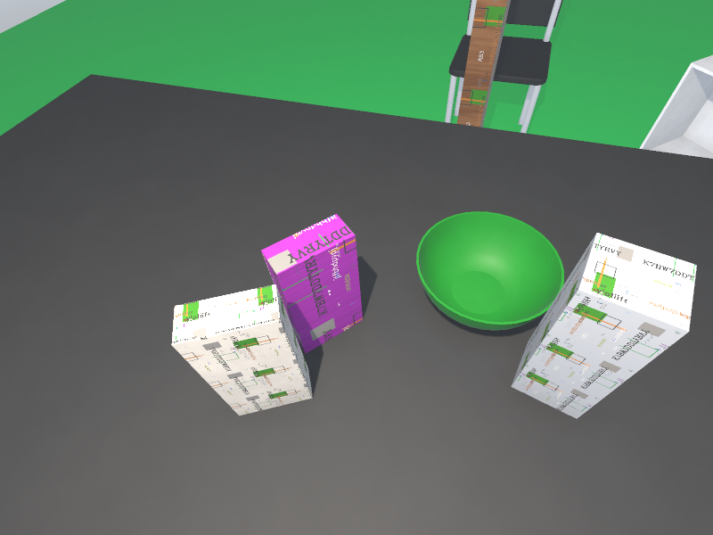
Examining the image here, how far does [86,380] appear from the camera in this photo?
0.51 metres

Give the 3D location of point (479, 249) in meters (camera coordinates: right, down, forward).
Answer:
(0.181, -0.027, 0.573)

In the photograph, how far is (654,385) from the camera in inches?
18.08

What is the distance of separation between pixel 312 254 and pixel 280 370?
0.12m

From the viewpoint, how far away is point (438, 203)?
2.182 feet

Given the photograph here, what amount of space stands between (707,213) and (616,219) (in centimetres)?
14.2

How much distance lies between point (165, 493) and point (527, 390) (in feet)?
1.37

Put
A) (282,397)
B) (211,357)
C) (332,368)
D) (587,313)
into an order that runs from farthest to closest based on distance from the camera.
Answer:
(332,368) > (282,397) > (211,357) > (587,313)

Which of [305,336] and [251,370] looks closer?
[251,370]

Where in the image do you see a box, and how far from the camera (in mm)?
[317, 280], 415 mm

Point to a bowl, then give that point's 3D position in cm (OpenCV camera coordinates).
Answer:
(488, 270), at (19.3, 0.5, 56.8)

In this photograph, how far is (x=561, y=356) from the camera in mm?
374

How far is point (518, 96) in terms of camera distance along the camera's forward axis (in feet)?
8.18

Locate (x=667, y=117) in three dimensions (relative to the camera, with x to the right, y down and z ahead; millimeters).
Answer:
(915, -441, 1146)

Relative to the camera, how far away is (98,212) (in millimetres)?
702

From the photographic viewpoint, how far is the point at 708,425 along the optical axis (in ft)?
1.41

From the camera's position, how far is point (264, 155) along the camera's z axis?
777 millimetres

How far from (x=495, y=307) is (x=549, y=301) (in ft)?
0.25

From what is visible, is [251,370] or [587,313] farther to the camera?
[251,370]
